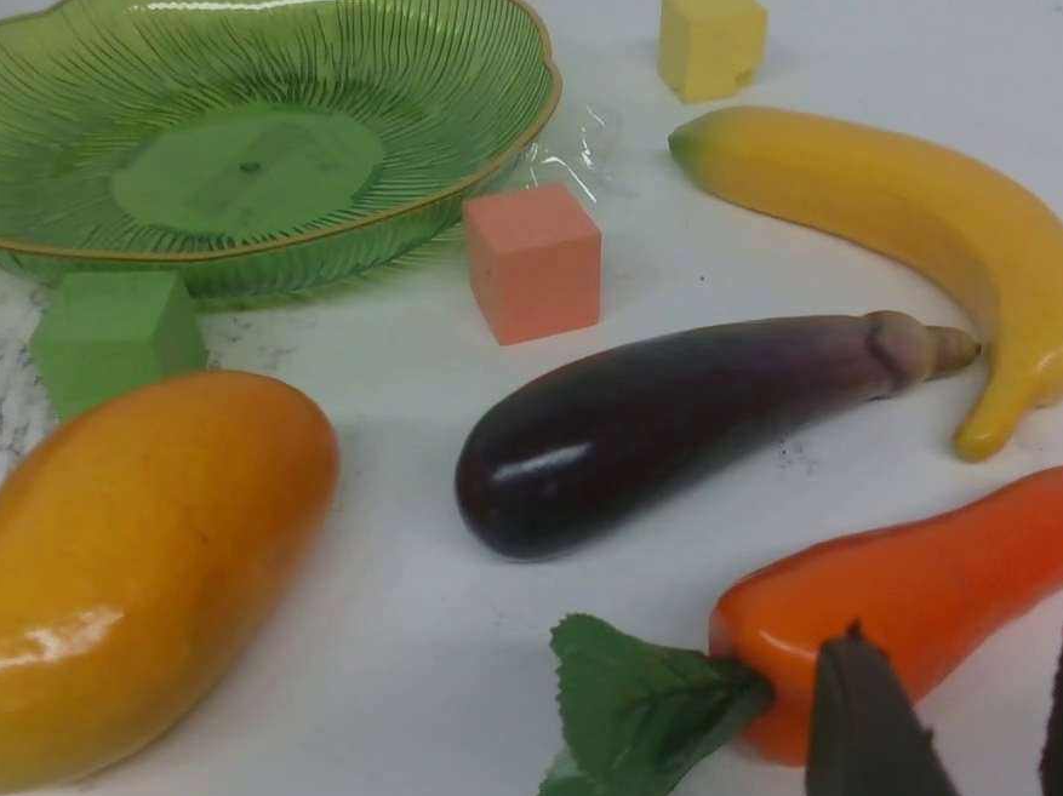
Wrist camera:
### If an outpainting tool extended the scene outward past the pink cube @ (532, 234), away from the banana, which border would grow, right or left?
left

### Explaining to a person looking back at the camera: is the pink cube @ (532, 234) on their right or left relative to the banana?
right

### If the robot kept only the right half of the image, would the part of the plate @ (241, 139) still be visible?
no

